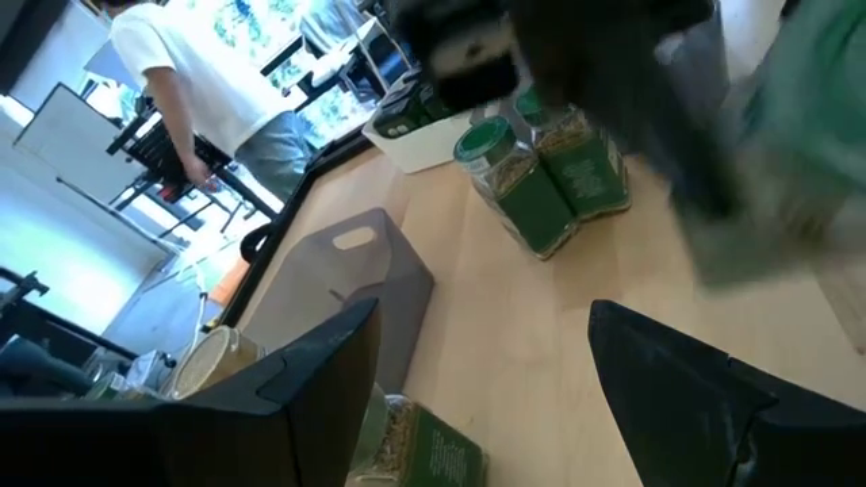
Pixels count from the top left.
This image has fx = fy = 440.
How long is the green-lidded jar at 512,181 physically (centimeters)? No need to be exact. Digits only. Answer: 11
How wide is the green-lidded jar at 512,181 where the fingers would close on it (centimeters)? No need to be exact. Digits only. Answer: 4
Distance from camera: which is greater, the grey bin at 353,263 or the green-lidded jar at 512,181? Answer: grey bin
